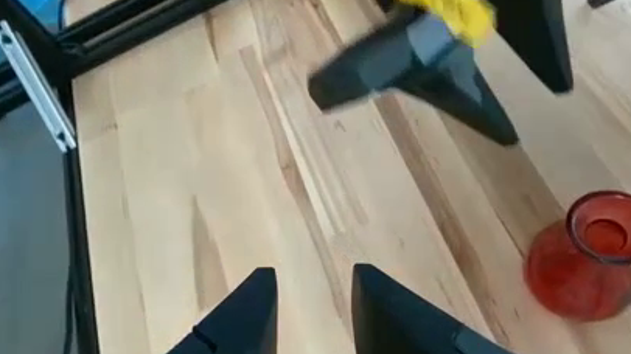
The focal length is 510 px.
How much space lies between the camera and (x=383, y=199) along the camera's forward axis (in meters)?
0.436

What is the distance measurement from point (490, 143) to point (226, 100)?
26.5 centimetres

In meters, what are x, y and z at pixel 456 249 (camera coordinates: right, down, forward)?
(0.108, 0.057, 0.401)

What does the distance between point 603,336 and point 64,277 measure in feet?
1.530

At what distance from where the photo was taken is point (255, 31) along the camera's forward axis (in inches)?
22.38

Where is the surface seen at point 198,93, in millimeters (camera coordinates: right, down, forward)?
(-130, -92, 549)

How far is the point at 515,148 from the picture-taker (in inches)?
16.86

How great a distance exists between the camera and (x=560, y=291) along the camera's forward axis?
33.2 cm

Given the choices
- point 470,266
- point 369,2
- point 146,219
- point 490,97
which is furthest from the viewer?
point 369,2

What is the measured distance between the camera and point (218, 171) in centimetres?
49.3

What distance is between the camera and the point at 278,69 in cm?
53.4

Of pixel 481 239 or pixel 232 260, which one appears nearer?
pixel 481 239

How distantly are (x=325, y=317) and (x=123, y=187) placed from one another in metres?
0.261

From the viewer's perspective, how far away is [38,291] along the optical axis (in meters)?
1.455

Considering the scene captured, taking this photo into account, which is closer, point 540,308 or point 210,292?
point 540,308

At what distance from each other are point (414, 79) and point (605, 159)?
238 millimetres

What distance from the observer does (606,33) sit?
45.6 centimetres

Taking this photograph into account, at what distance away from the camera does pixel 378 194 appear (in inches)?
17.29

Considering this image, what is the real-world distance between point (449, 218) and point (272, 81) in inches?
9.13

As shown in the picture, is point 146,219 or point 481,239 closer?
point 481,239

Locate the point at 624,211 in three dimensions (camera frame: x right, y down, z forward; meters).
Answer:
(0.166, 0.019, 0.287)

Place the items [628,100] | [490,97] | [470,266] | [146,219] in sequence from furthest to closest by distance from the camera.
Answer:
[146,219] → [628,100] → [470,266] → [490,97]

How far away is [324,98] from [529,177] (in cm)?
23.6
